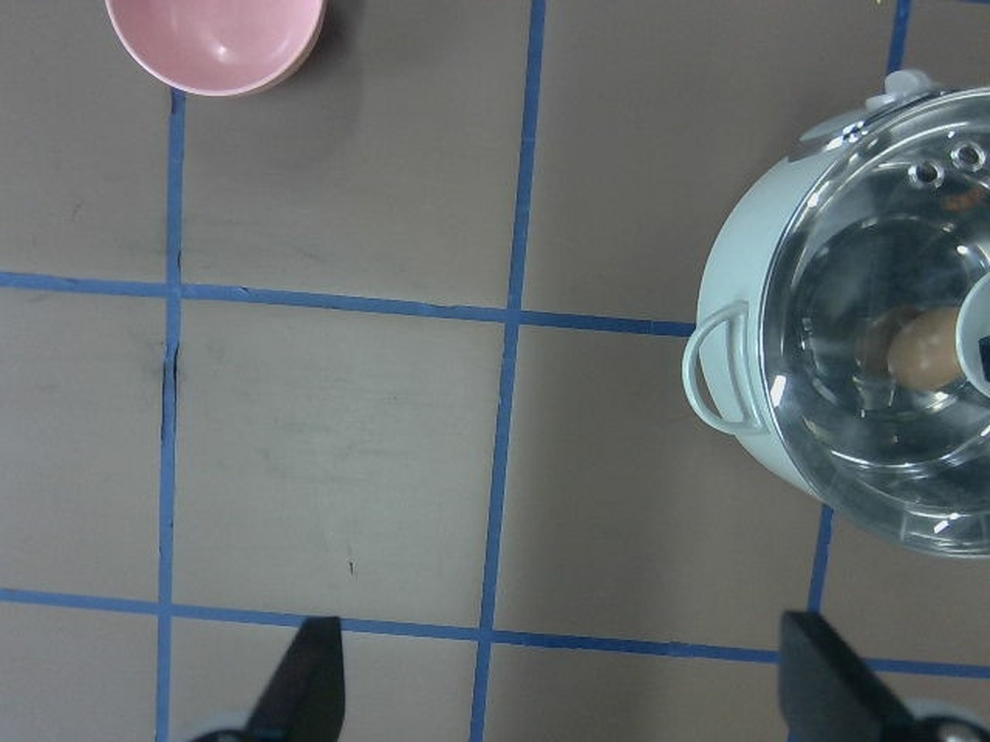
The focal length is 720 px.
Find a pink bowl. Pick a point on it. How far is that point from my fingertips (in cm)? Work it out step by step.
Where the fingertips would meet: pixel (554, 630), depth ≈ 16.0 cm
Pink bowl: pixel (208, 47), depth ≈ 48.2 cm
Forward = object depth − fingertip depth = 48.2 − 16.0 = 32.2 cm
Right of the fingertips ≈ -21.0 cm
Down from the fingertips ≈ -27.7 cm
Distance = √(forward² + right² + down²) = √(32.2² + (-21.0)² + (-27.7)²) = 47.4 cm
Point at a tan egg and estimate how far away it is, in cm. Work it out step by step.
Pixel: (922, 362)
Opposite edges: (922, 313), (926, 391)
Size in the image = √((926 − 922)² + (391 − 313)²) = 78 px
Real size ≈ 4.8 cm
Distance from the camera = focal length × real size / size in the image = 720 × 4.8 / 78 = 44.3 cm
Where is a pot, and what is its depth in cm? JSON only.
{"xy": [840, 340], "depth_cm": 45.9}
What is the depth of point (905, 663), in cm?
53.6
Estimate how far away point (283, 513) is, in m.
0.531
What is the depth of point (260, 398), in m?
0.520
